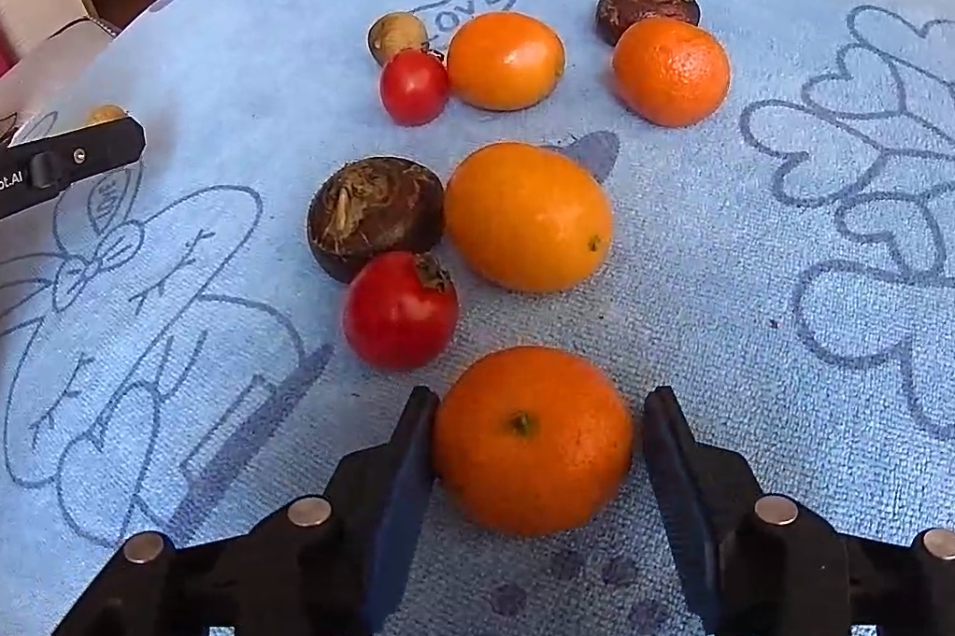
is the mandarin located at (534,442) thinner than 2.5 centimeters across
No

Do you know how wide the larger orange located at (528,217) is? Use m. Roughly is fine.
Roughly 0.04 meters.

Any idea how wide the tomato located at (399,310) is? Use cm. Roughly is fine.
3 centimeters

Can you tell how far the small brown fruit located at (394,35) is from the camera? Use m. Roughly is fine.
Roughly 0.22 meters.

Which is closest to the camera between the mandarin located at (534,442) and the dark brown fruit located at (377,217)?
The nearer one is the mandarin.

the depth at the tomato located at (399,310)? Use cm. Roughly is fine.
Its depth is about 13 centimeters.

